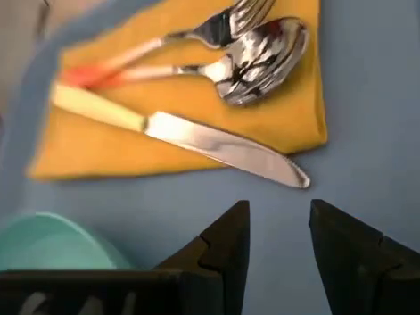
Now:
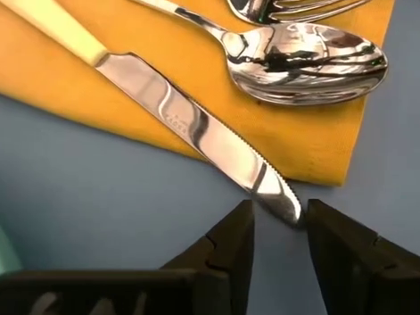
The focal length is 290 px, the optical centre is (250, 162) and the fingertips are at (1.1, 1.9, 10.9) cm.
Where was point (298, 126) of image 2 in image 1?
[274, 110]
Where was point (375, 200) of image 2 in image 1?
[365, 145]
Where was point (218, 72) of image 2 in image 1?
[213, 98]
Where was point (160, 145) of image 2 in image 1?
[198, 168]
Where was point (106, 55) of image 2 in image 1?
[146, 120]
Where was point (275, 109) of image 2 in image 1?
[257, 105]
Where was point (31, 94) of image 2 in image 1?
[118, 168]
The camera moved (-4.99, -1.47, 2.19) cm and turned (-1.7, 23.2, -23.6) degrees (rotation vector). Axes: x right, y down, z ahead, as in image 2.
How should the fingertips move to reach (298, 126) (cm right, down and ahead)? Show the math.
Match in image 1: (274, 110)
Lens distortion: small
Corrected for the turn = (274, 110) rotated by (1.7, -23.2, 23.6) degrees = (179, 89)
Disparity in x = 179 - 298 = -119 px
Pixels from centre = 179 - 250 = -71 px
Depth = (focal length · move right - pixels from centre · move ahead) / disparity = (290 · (-4.99) - (-71) · 2.19) / (-119) = (-1447.1 - (-155.49)) / (-119) = -1291.61 / (-119) = 10.9 cm
Right of the camera = (x - centre x) · depth / focal length = (298 - 250) · 10.9 / 290 = 1.8 cm
Down from the camera = (y - centre y) · depth / focal length = (126 - 162) · 10.9 / 290 = -1.4 cm
Offset = (right, down, depth) - fingertips = (1.8, -1.4, 10.9) - (1.1, 1.9, 10.9) = (0.7, -3.3, 0.0) cm
Would closing now pinch that exact spot? no
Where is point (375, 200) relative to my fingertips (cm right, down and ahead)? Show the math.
Match in image 1: (365, 145)
Lens distortion: small
Corrected for the turn = (365, 145) rotated by (1.7, -23.2, 23.6) degrees = (244, 159)
Disparity in x = 244 - 375 = -131 px
Pixels from centre = 244 - 250 = -6 px
Depth = (focal length · move right - pixels from centre · move ahead) / disparity = (290 · (-4.99) - (-6) · 2.19) / (-131) = (-1447.1 - (-13.14)) / (-131) = -1433.96 / (-131) = 10.9 cm
Right of the camera = (x - centre x) · depth / focal length = (375 - 250) · 10.9 / 290 = 4.7 cm
Down from the camera = (y - centre y) · depth / focal length = (200 - 162) · 10.9 / 290 = 1.4 cm
Offset = (right, down, depth) - fingertips = (4.7, 1.4, 10.9) - (1.1, 1.9, 10.9) = (3.6, -0.5, 0.0) cm
Would closing now pinch that exact spot? maybe
